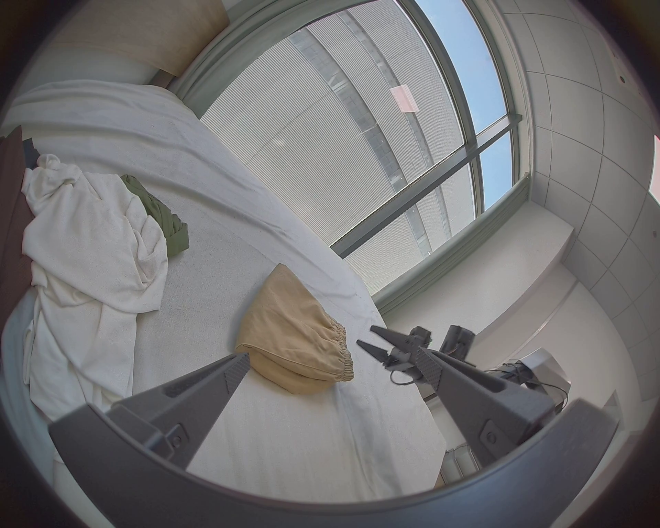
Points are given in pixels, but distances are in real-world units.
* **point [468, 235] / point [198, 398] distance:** 218.4 centimetres
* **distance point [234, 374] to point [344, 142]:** 131.7 centimetres
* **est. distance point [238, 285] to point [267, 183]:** 97.7 centimetres
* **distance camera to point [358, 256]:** 155.3 centimetres
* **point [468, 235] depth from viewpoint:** 158.0 centimetres
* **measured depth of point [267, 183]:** 107.2 centimetres
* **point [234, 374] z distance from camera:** 7.3 centimetres
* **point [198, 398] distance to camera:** 4.4 centimetres
